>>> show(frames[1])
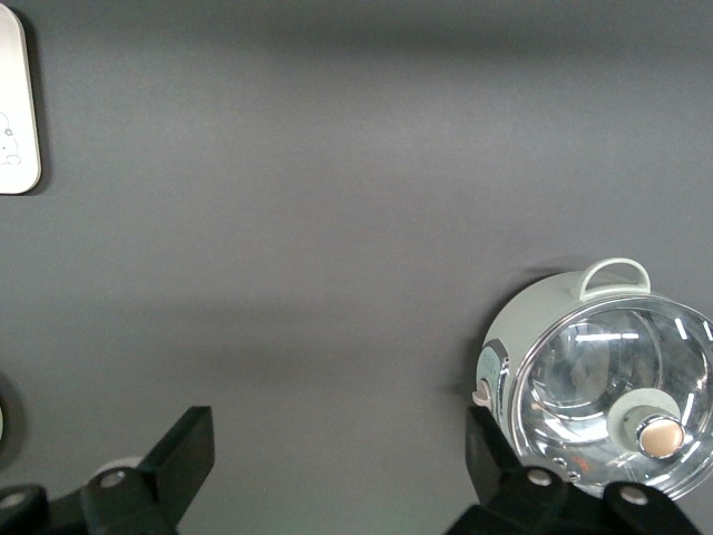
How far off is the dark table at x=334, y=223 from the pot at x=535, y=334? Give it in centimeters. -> roughly 26.6 cm
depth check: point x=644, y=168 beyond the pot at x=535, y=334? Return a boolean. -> true
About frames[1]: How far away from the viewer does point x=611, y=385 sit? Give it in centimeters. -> roughly 53.8 cm
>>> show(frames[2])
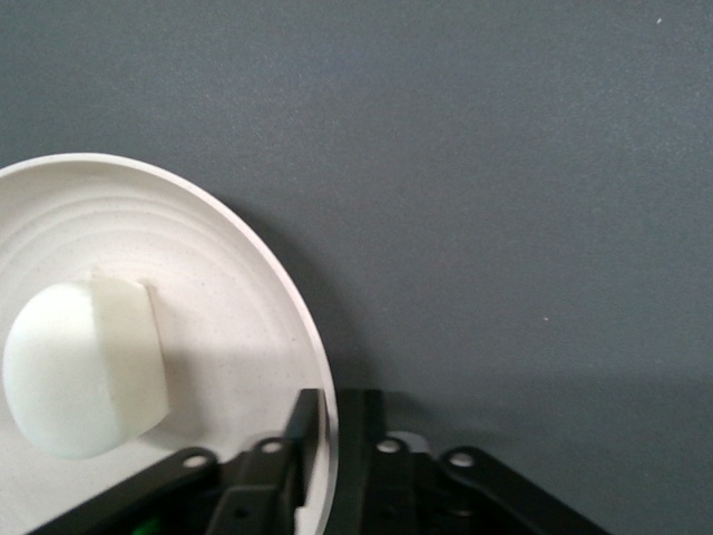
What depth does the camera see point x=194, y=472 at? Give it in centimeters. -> roughly 10.9 cm
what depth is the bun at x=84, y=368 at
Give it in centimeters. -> roughly 13.7 cm
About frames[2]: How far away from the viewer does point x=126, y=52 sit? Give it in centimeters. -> roughly 17.4 cm
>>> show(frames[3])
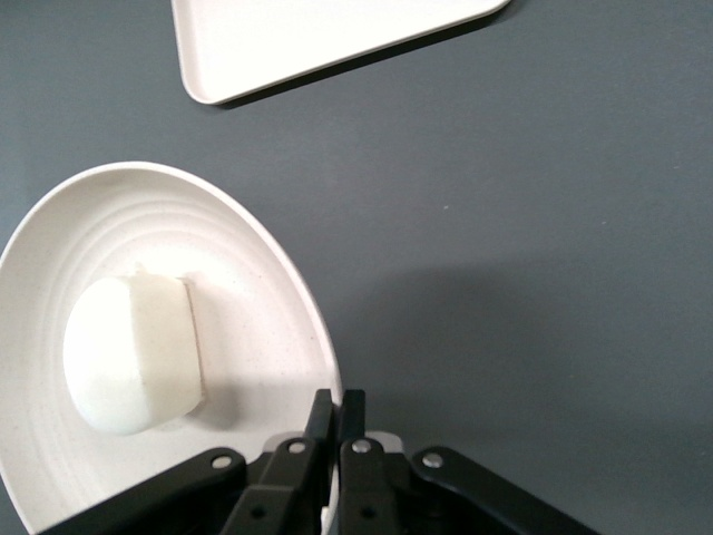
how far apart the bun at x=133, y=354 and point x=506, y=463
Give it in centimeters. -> roughly 27.1 cm
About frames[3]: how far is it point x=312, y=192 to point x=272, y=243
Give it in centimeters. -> roughly 20.6 cm
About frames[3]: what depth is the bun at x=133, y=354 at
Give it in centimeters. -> roughly 16.1 cm
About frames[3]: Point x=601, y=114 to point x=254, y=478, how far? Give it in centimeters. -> roughly 30.0 cm
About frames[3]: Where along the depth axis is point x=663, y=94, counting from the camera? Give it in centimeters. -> roughly 27.2 cm
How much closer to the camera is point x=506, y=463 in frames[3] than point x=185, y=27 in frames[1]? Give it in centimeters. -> 19.0 cm
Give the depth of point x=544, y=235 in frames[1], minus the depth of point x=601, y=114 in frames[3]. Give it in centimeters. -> 25.8 cm
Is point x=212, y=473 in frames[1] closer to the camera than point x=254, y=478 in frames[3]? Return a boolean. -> false
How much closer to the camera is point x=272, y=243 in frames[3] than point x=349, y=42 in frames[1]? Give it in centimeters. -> 34.4 cm
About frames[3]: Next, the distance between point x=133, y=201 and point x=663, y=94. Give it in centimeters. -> roughly 31.6 cm
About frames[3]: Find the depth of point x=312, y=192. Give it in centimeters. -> roughly 36.1 cm
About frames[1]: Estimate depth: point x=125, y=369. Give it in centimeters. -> roughly 58.5 cm
